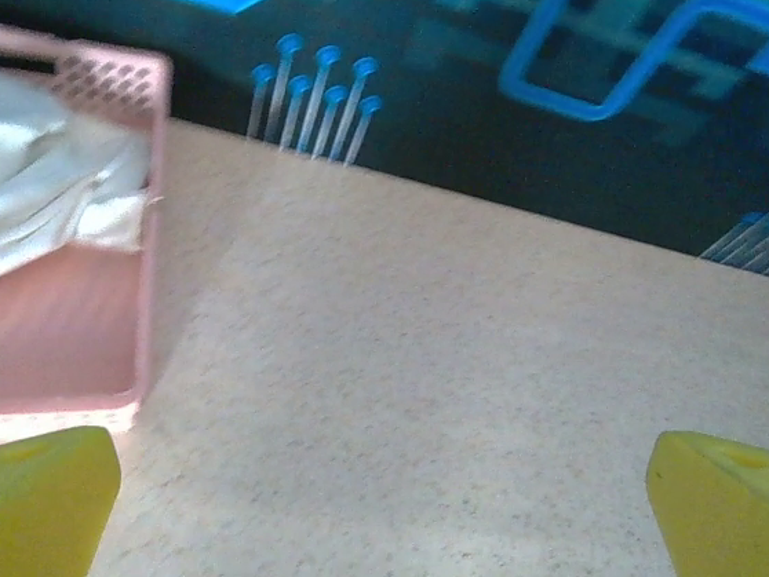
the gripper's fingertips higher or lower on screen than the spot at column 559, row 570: higher
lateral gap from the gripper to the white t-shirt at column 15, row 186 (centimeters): left 27
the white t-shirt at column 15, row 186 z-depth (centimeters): 39
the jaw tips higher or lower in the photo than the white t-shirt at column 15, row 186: lower
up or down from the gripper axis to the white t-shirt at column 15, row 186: down
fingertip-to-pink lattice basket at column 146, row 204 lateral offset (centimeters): left 18
